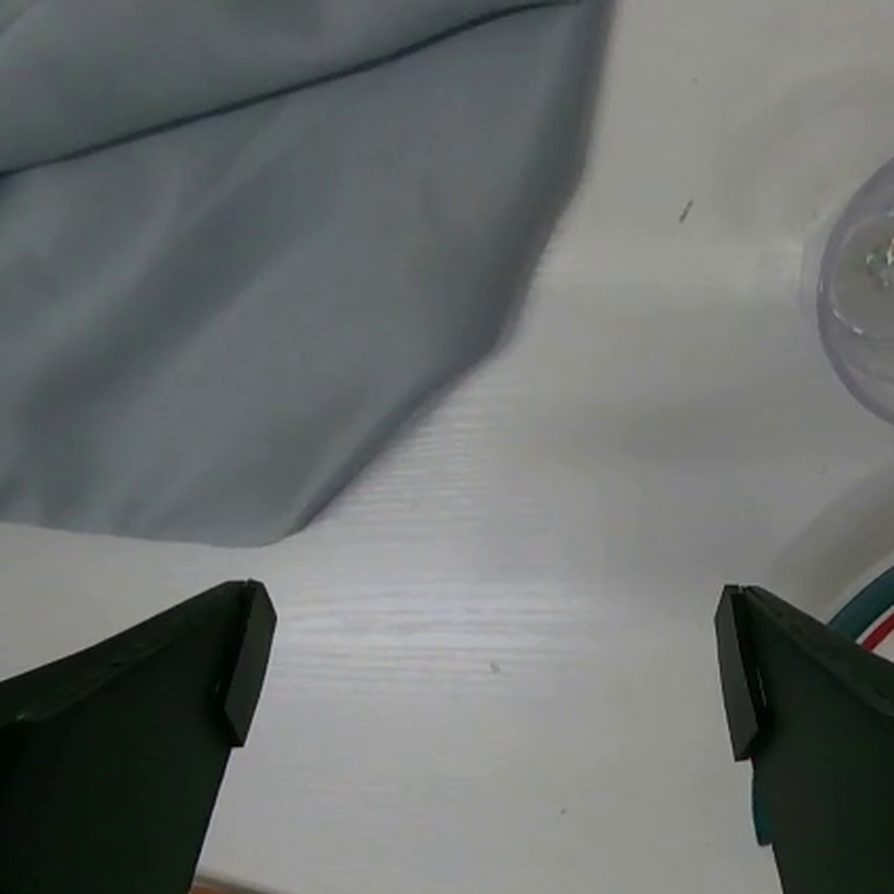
Input: how much left or right till im lined up with the cloth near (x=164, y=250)
[millimetres] Reply in plain English.
Output: Should be 106 millimeters left.
Input: How far must the end effector move forward until its tips are level with the cloth (millimetres)? Reply in plain English.
Output: 139 millimeters forward.
